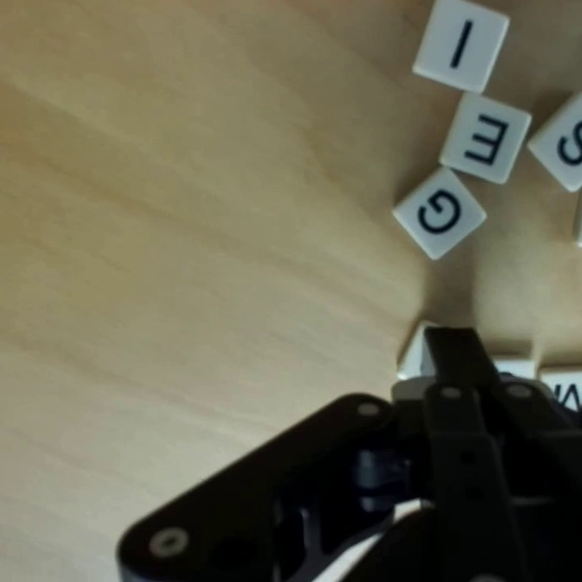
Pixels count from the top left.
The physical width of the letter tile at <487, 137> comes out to 0.7 in.
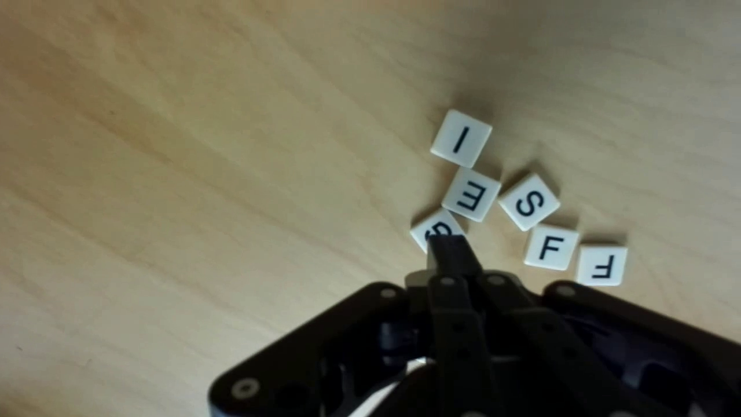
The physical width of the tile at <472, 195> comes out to 0.7 in.
